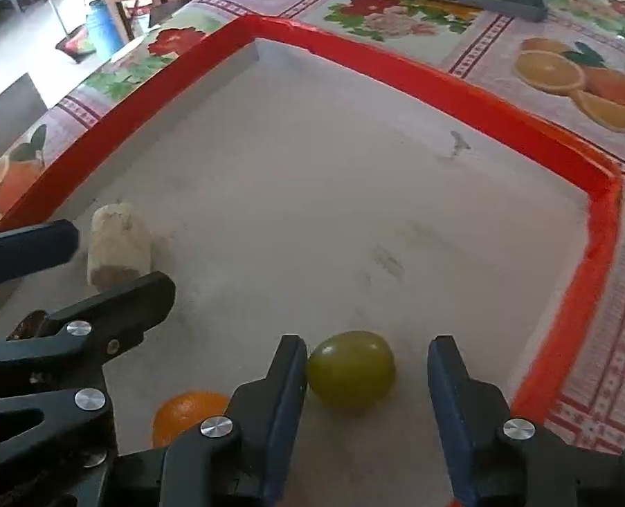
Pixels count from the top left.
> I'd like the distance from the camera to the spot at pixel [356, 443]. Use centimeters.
12.1 cm.
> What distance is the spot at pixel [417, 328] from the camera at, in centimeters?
13.7 cm.
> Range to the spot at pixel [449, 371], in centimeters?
9.9 cm.
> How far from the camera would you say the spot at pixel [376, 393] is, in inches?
4.7 in.
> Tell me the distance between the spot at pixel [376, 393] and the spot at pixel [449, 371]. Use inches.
1.1 in.
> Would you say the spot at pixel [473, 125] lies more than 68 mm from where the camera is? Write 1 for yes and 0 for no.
1
